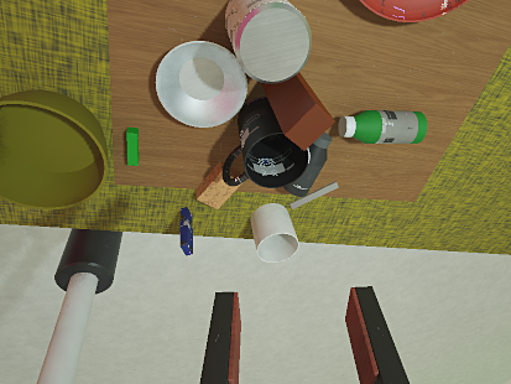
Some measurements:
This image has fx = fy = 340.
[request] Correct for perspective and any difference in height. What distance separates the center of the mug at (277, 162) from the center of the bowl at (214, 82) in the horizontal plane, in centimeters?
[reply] 10
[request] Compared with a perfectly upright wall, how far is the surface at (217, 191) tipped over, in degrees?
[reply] 90
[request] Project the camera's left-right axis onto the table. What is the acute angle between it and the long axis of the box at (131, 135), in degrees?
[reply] 79
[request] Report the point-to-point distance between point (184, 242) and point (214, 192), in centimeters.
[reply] 8
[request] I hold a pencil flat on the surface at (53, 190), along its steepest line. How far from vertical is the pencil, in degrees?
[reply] 13
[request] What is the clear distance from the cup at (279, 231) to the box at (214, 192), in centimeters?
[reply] 7
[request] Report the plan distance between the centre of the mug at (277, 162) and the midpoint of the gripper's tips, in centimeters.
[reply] 12
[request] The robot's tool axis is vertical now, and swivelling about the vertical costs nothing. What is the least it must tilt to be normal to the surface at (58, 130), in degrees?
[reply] 0
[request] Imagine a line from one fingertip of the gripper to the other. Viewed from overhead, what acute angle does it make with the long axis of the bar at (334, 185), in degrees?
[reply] 24
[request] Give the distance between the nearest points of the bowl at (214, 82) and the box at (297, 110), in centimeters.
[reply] 2
